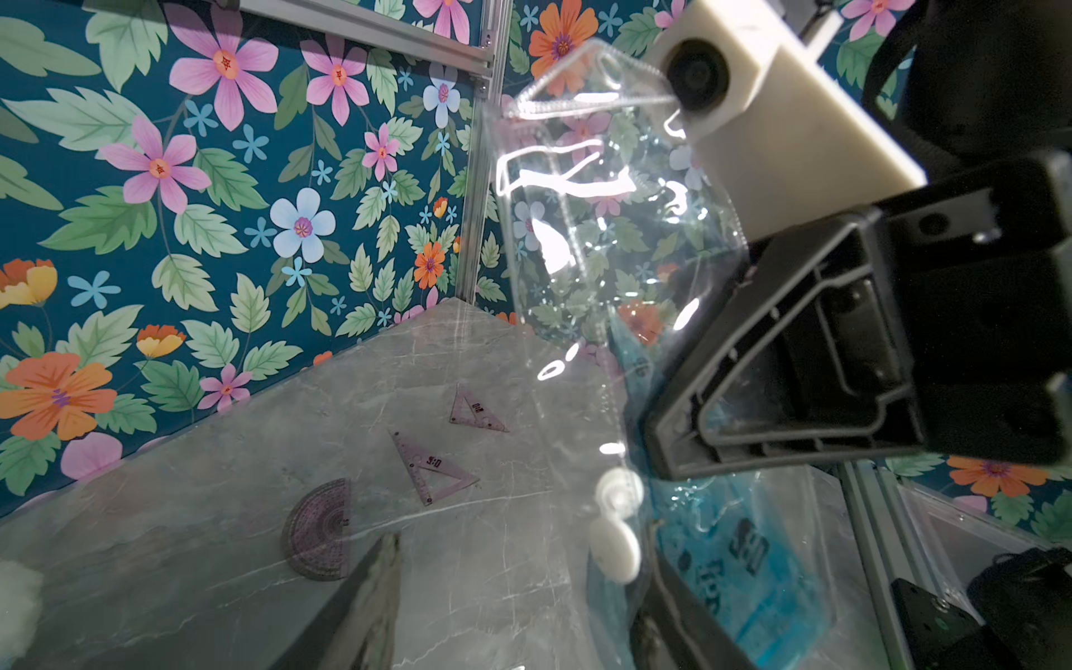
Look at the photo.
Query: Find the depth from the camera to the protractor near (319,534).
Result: about 35.6 centimeters
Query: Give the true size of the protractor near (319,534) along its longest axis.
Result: about 8.6 centimeters
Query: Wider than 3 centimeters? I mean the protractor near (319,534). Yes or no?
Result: yes
